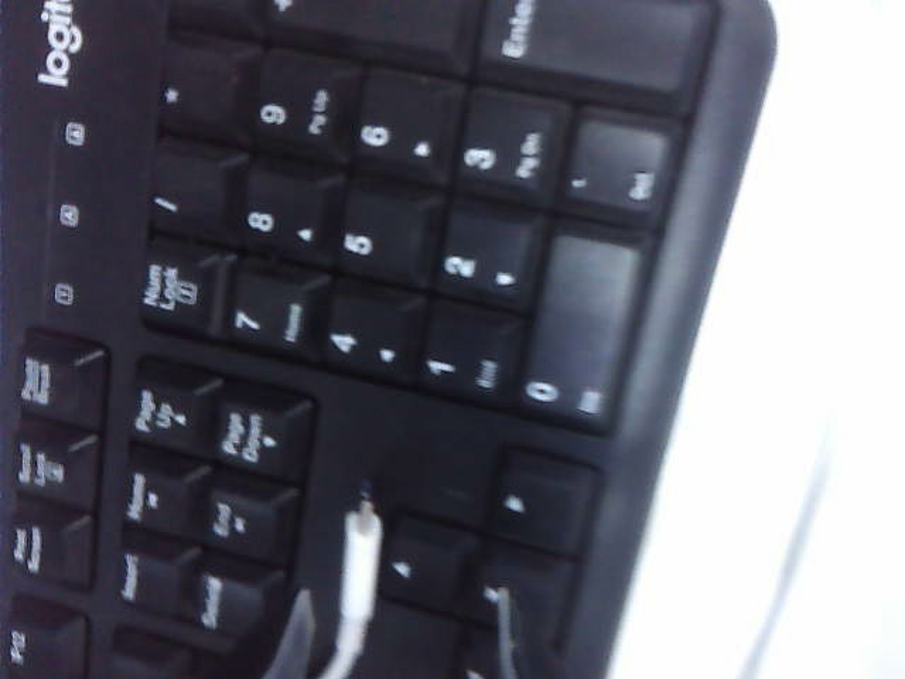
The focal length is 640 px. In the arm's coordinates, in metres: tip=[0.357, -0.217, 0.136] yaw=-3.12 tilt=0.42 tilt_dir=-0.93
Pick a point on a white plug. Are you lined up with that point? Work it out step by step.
White plug: pixel (359, 559)
Spot straight below the gripper: (454, 514)
Offset right in the picture ≈ -0.016 m
Offset up in the picture ≈ -0.007 m
Picture right, in the arm's axes = (cos(yaw), sin(yaw)) = (cos(-3.12), sin(-3.12)) = (-1.000, -0.022)
Picture up, in the arm's axes = (-sin(yaw), cos(yaw)) = (0.022, -1.000)
Move = offset right × picture right + offset up × picture up = -0.016 × (-1.000, -0.022) + (-0.007) × (0.022, -1.000) = (0.016, 0.007) m
Goal = tip + move = (0.357, -0.217) + (0.016, 0.007) = (0.373, -0.210) m
Length of the move = √(0.016² + 0.007²) = 0.017 m
Lined up (within 0.02 m)? 0.017 < 0.02, so yes
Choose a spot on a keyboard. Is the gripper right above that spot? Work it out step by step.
Keyboard: pixel (426, 211)
Spot straight below the gripper: (454, 514)
Offset right in the picture ≈ -0.006 m
Offset up in the picture ≈ 0.057 m
Picture right, in the arm's axes = (cos(yaw), sin(yaw)) = (cos(-3.12), sin(-3.12)) = (-1.000, -0.022)
Picture up, in the arm's axes = (-sin(yaw), cos(yaw)) = (0.022, -1.000)
Move = offset right × picture right + offset up × picture up = -0.006 × (-1.000, -0.022) + 0.057 × (0.022, -1.000) = (0.007, -0.057) m
Goal = tip + move = (0.357, -0.217) + (0.007, -0.057) = (0.364, -0.274) m
Length of the move = √(0.007² + (-0.057)²) = 0.057 m
Lined up (within 0.02 m)? 0.057 ≥ 0.02, so no
